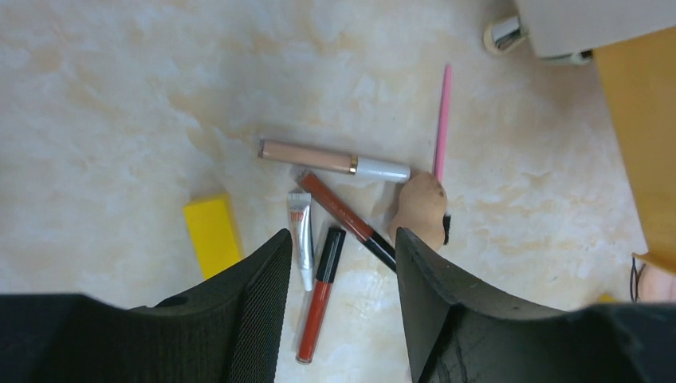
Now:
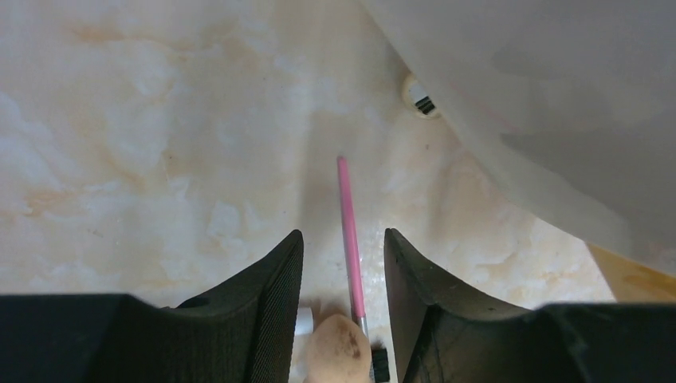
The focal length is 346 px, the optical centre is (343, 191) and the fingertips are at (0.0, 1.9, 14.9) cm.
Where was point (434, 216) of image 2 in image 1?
[499, 124]
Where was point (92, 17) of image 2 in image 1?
out of view
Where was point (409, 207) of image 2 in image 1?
[484, 114]
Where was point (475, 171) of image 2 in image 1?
[533, 99]
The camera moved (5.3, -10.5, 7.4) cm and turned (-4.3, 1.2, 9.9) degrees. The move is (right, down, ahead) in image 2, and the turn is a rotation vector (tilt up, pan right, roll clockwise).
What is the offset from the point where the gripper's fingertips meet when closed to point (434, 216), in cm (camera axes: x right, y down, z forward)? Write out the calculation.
Match in image 1: (499, 124)
Lens distortion: small
Without the rotation = (499, 124) rotated by (4.3, -1.2, -9.9) degrees = (477, 72)
Disparity in y = 72 − 216 = -144 px
Pixels from centre = 72 − 191 = -119 px
Depth = (focal length × move down − pixels from centre × move ahead) ÷ disparity = (346 × (-10.5) − (-119) × 7.4) ÷ (-144) = (-3633 − (-880.6)) ÷ (-144) = -2752.4 ÷ (-144) = 19.1 cm
Right of the camera = (x − centre x) × depth ÷ focal length = (434 − 343) × 19.1 ÷ 346 = 5.0 cm
Down from the camera = (y − centre y) × depth ÷ focal length = (216 − 191) × 19.1 ÷ 346 = 1.4 cm
Offset = (right, down, depth) − fingertips = (5.0, 1.4, 19.1) − (0.0, 1.9, 14.9) = (5.0, -0.5, 4.2) cm
Would closing now pinch that exact spot? no
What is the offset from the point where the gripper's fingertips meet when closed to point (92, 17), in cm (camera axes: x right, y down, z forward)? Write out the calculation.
Match in image 1: out of view, so can't triangulate
Estimated depth ≈ 13.5 cm
Right of the camera ≈ -10.0 cm
Down from the camera ≈ -6.9 cm
Offset = (right, down, depth) − fingertips = (-10.0, -6.9, 13.5) − (0.0, 1.9, 14.9) = (-10.0, -8.8, -1.4) cm
Would closing now pinch that exact spot? no
